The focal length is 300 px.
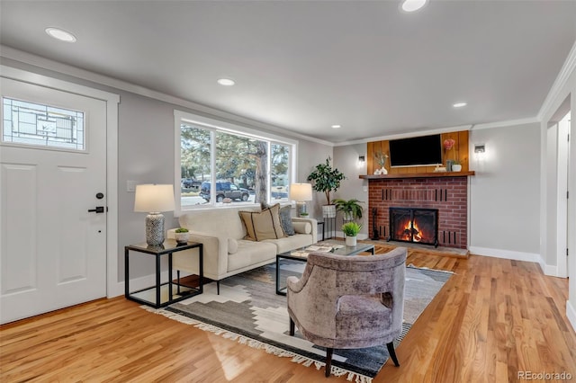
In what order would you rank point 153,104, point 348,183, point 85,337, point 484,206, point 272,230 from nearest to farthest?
1. point 85,337
2. point 153,104
3. point 272,230
4. point 484,206
5. point 348,183

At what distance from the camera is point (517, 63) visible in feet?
8.79

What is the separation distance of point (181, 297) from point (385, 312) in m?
2.14

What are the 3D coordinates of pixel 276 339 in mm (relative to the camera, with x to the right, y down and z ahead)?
(-85, 1120, 2264)

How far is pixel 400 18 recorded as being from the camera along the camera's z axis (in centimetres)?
198

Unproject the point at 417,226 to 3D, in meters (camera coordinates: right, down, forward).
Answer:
(2.54, 0.68, 5.89)

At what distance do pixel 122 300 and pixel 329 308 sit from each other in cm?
239

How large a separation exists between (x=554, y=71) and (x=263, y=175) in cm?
399

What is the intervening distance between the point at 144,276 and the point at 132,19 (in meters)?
2.64

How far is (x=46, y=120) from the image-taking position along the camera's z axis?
2.74 metres

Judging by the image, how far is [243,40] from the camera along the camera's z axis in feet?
7.49

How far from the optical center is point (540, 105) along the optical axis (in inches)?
158

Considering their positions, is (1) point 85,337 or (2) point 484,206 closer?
(1) point 85,337

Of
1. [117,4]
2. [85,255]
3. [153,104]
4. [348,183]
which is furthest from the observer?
[348,183]

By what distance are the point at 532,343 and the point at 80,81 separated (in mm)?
4511

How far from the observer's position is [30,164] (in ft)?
8.64

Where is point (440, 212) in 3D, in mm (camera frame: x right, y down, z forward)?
(2853, 395, 5598)

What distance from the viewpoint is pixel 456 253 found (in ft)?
16.4

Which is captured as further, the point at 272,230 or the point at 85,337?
the point at 272,230

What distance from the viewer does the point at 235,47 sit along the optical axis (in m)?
2.40

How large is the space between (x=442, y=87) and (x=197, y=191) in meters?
3.32

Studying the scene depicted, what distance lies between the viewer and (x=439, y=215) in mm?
5609

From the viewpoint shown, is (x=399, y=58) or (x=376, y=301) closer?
(x=376, y=301)
